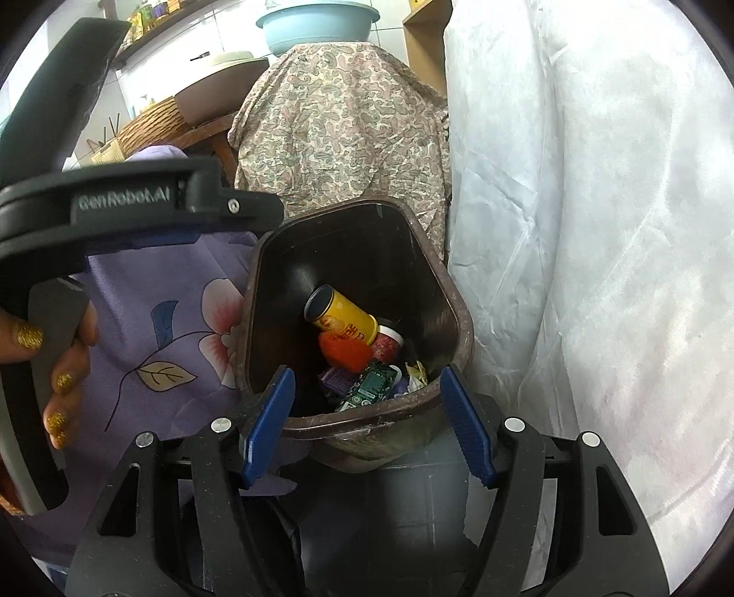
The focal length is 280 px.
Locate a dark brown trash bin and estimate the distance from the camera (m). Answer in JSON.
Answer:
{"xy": [453, 316], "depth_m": 0.227}

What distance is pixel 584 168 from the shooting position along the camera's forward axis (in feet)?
0.40

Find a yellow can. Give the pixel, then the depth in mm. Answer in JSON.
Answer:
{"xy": [341, 316], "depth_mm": 433}

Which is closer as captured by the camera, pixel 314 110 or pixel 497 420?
pixel 497 420

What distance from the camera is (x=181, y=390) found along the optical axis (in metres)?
0.18

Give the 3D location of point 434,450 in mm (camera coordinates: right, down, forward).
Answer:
(159, 363, 586)

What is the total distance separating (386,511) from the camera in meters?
0.50

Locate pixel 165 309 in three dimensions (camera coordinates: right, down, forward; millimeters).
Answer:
(-169, 10, 192)

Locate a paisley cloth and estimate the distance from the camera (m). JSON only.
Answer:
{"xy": [344, 123], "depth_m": 0.567}

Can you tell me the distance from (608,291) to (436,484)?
59.3 cm

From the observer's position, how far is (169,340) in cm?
18.3

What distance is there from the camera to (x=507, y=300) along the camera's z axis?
331 mm

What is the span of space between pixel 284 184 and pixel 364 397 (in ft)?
1.90

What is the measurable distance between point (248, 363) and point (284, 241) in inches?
7.98

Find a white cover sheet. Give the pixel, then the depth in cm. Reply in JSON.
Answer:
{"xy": [596, 229], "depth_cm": 12.2}

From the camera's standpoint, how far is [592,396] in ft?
0.38

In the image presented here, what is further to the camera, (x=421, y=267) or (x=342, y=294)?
(x=342, y=294)

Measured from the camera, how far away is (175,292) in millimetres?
210

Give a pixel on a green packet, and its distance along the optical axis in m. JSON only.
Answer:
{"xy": [369, 385], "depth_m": 0.357}

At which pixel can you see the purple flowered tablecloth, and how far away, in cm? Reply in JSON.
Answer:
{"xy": [160, 331], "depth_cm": 17.8}

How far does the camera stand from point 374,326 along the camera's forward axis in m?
0.48

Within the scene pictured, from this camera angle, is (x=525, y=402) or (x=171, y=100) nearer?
(x=525, y=402)

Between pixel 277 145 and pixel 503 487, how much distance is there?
0.73 meters
